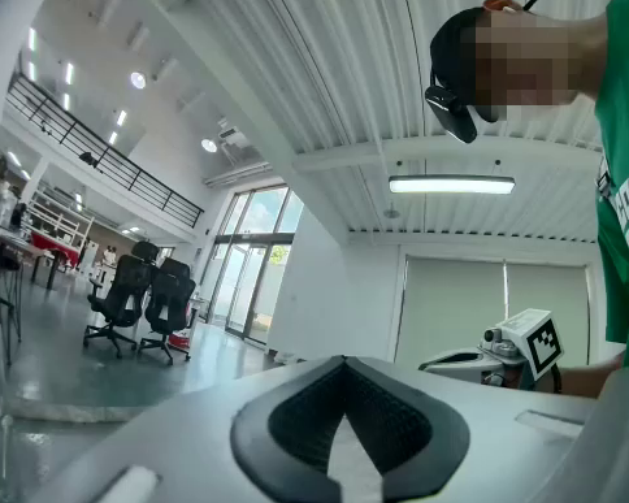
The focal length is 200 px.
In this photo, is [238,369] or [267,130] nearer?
[267,130]

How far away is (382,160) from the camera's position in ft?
5.374

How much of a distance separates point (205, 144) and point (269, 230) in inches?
134.21

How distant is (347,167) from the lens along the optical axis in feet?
7.063

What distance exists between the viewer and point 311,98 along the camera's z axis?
1.481 m

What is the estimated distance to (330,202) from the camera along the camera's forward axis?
9.617 feet

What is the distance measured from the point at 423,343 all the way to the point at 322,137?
3.140m

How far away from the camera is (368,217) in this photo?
3.088m

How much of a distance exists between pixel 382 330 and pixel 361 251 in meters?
1.466

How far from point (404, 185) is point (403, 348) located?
8.073 ft

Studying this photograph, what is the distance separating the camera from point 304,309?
11.872ft

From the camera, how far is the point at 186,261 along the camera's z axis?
6289 mm

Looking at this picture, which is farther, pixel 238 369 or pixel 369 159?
pixel 238 369

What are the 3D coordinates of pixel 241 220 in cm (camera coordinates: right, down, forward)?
(-233.4, -99.3, 616.2)

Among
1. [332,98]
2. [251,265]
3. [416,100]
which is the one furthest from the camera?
[251,265]

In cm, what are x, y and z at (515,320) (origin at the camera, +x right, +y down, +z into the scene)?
(27.3, 9.4, 17.8)

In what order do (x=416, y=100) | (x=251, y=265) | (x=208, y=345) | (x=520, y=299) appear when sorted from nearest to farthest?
(x=416, y=100), (x=520, y=299), (x=208, y=345), (x=251, y=265)

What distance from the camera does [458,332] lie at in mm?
2386

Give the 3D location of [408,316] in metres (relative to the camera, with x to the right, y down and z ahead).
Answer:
(1.510, 1.057, 2.839)

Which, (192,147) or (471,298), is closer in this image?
(471,298)

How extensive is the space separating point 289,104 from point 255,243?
4197 mm

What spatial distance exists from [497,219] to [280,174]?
9.786ft

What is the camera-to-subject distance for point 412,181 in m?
1.592
